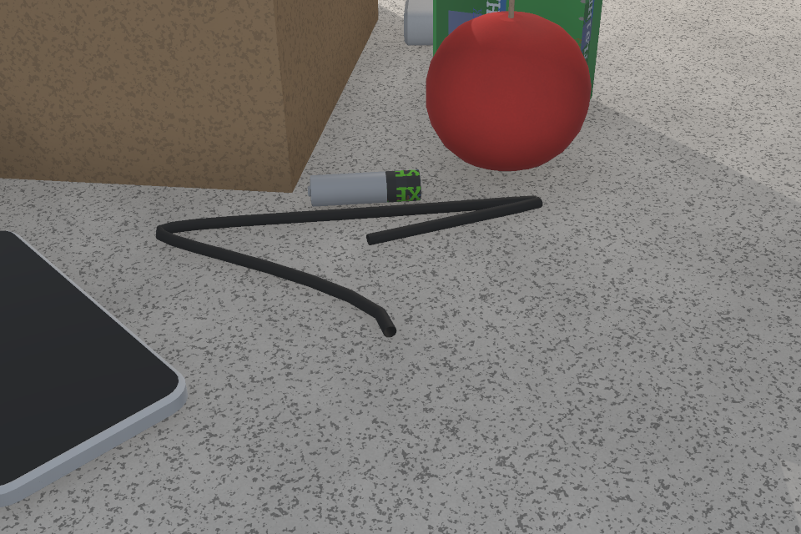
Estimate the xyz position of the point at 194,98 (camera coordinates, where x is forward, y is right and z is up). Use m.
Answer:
(0.390, -0.092, 0.076)

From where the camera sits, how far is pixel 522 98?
0.377 m

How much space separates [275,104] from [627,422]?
0.207 m

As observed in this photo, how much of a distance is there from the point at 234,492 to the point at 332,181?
0.561 feet

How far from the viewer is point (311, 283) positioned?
34.1cm

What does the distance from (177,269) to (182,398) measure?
8.6 cm

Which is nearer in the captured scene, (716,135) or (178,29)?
(178,29)

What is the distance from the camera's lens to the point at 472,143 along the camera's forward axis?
0.394 metres

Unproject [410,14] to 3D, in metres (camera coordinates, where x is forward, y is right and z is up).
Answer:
(0.561, 0.006, 0.163)

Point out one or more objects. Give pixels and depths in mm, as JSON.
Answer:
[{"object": "battery", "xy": [365, 188], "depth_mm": 391}]

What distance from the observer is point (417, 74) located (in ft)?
1.748

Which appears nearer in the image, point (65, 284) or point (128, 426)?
point (128, 426)

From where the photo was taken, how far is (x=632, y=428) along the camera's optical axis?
276 millimetres

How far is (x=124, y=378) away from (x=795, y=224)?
11.18 inches

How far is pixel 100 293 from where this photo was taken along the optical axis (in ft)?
1.130

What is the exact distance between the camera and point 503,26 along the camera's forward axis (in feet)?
1.270

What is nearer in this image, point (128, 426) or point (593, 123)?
point (128, 426)

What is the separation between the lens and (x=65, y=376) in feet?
0.951
